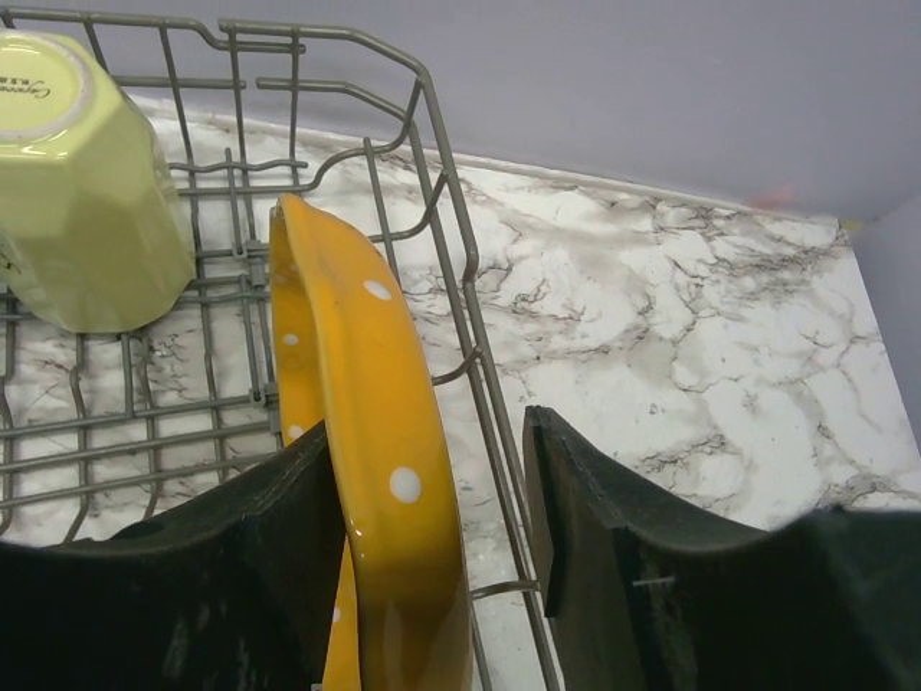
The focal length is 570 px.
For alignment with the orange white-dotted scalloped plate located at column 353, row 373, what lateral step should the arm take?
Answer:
For the orange white-dotted scalloped plate located at column 353, row 373: 1.6 cm left.
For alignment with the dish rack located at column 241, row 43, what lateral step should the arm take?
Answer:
For the dish rack located at column 241, row 43: 10.4 cm left.
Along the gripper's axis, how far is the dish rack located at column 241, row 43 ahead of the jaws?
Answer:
Roughly 21.3 cm.
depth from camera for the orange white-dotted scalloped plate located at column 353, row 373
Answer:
Looks like 11.2 cm.
